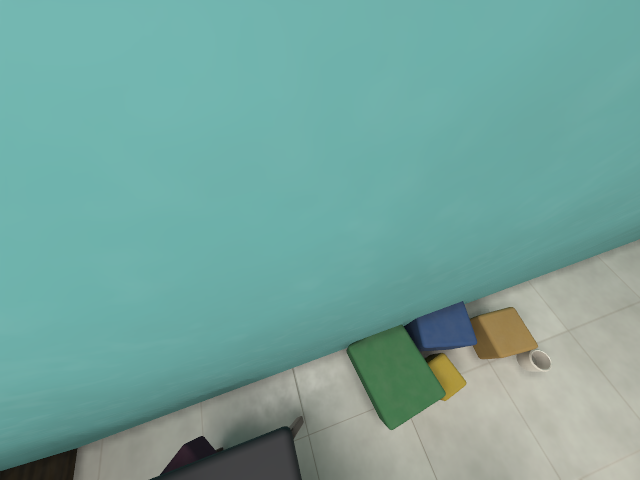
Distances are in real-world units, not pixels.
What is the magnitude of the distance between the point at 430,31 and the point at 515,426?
1.50 metres

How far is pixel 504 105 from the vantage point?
106 mm

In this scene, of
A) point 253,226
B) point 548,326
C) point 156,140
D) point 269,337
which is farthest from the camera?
point 548,326

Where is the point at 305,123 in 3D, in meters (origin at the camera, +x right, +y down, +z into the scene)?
(-0.005, -0.041, 0.083)

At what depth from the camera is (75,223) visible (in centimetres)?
8.7

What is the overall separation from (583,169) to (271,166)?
0.875ft

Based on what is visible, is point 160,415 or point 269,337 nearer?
point 269,337

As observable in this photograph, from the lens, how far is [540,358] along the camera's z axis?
1.08 meters

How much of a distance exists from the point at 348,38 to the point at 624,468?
1.74 m

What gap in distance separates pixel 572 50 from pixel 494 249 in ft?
1.05

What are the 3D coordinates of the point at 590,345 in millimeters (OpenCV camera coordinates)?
(1296, 505, 1131)

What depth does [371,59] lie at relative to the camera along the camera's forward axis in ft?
0.24

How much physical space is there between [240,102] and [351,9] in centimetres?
3.8

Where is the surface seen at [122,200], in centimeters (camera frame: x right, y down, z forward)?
(-7.1, -1.4, 8.5)

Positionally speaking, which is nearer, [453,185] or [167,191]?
[167,191]

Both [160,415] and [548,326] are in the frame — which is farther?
[548,326]

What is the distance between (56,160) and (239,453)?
81.7cm

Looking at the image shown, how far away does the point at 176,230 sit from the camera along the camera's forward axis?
107 millimetres

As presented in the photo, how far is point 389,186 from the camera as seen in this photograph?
0.429 feet

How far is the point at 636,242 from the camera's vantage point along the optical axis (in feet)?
4.48

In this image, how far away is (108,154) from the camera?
0.07m

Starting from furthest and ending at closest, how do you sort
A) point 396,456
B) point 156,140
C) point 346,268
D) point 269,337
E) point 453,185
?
point 396,456 → point 269,337 → point 346,268 → point 453,185 → point 156,140

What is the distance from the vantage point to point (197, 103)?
0.07 meters
